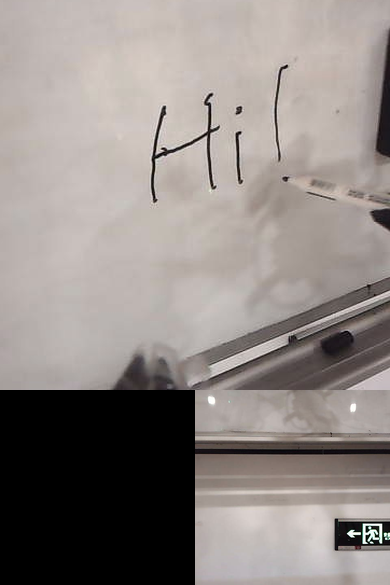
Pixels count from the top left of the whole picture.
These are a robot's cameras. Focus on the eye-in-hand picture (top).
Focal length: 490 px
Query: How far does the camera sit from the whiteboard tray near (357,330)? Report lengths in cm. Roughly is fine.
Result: about 55 centimetres
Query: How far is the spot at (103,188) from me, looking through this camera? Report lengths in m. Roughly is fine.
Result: about 0.37 metres
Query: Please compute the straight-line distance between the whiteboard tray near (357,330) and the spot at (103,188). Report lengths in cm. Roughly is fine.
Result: about 34 centimetres
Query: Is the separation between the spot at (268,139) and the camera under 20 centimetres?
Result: no
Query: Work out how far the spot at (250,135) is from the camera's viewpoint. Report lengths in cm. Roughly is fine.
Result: about 41 centimetres
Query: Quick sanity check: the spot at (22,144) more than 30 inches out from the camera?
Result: no
